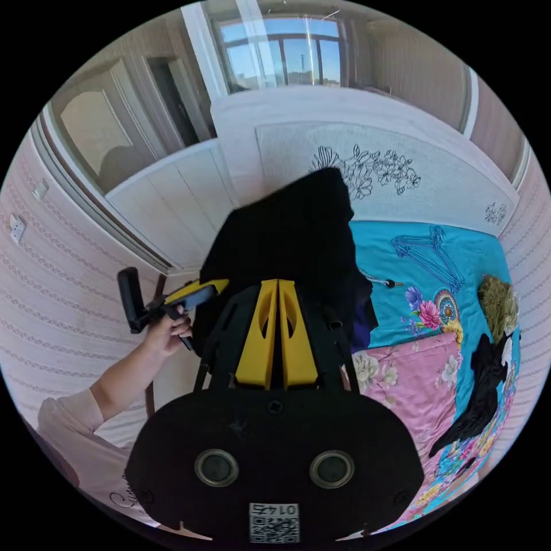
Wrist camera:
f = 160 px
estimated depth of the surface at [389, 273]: 20 inches
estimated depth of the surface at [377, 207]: 20 inches
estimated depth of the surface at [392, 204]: 19 inches
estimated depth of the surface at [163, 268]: 43 inches
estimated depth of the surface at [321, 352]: 3 inches
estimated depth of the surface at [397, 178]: 16 inches
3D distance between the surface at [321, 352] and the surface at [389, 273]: 23 inches
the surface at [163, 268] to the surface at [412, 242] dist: 63 inches
